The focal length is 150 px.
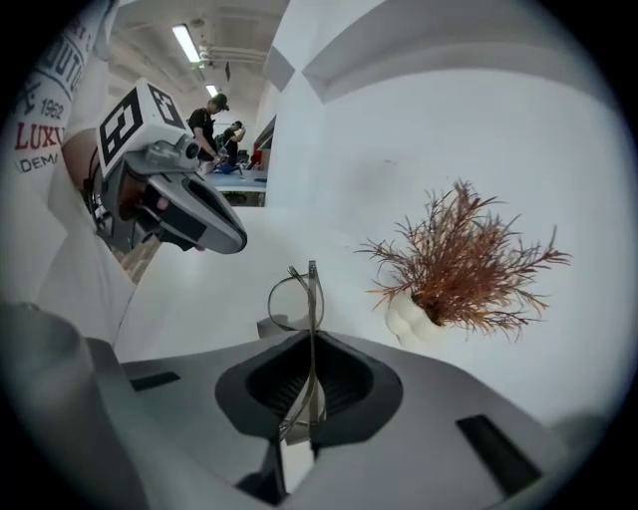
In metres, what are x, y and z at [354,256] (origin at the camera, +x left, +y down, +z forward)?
(-0.105, 0.005, 0.438)

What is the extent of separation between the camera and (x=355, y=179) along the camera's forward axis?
46.5cm

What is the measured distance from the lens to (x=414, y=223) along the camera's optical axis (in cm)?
31.1

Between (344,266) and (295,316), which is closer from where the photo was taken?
(295,316)

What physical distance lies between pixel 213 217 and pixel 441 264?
277 mm

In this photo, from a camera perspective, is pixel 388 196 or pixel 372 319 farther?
pixel 388 196

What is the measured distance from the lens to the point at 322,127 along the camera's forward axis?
590 mm

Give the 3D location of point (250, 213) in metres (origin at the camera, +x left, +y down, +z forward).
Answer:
(0.259, -0.157, 0.533)

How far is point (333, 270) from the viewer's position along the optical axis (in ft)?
1.195

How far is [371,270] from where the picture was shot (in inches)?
15.53

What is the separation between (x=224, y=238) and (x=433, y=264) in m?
0.264

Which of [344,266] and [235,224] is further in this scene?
[344,266]

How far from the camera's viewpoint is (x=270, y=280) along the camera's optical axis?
0.964 ft

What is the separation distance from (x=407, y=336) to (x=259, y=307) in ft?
0.835

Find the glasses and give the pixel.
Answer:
(312, 294)

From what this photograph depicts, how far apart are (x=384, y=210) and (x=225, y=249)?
15.18 inches

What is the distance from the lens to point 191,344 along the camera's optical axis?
0.155m

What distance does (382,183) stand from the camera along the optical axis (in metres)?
0.374
